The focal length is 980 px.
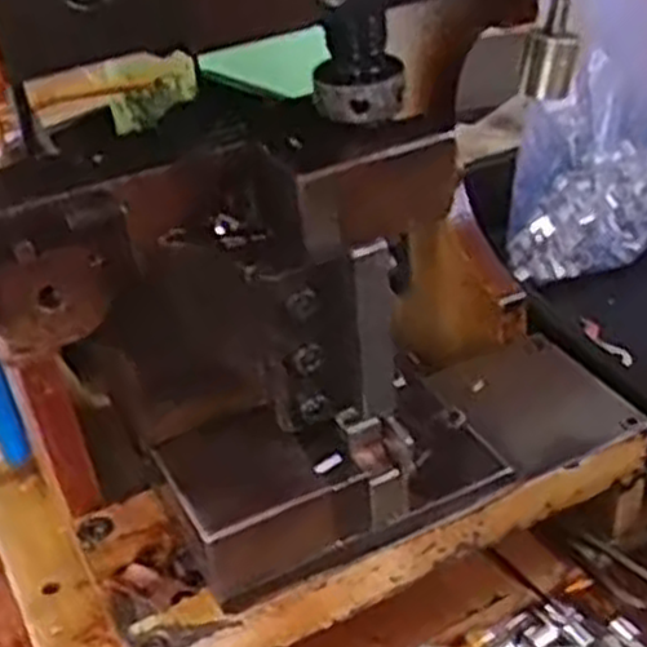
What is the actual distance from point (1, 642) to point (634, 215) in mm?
494

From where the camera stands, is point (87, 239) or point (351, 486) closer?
point (87, 239)

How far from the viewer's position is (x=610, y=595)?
1.423ft

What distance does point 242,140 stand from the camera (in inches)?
12.18

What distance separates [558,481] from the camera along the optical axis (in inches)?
16.21

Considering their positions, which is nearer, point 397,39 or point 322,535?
point 322,535

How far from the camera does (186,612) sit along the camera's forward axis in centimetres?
36.4

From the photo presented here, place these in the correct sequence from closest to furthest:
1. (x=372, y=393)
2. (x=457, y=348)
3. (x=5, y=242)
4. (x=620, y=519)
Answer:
1. (x=5, y=242)
2. (x=372, y=393)
3. (x=620, y=519)
4. (x=457, y=348)

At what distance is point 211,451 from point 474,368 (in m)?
0.147

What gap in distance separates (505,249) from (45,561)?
388 millimetres

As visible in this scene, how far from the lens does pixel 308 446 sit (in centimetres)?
37.8

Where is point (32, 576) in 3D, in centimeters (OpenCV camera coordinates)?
(-14.1, 12.3, 48.1)

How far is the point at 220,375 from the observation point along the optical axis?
0.335 m

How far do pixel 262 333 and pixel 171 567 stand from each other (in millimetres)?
141

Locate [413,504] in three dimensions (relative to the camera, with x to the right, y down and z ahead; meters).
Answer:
(0.036, 0.072, 0.387)

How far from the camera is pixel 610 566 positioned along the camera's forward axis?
445 millimetres

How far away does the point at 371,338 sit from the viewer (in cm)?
33.3

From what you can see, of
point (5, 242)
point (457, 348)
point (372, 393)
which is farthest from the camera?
point (457, 348)

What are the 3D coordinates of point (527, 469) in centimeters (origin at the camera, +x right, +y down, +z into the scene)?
(8.7, 6.2, 41.2)

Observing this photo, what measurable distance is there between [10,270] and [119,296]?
0.039 m

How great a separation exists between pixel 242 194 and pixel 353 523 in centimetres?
13.4

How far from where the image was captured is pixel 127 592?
39.8cm

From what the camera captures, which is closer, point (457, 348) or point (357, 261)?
point (357, 261)
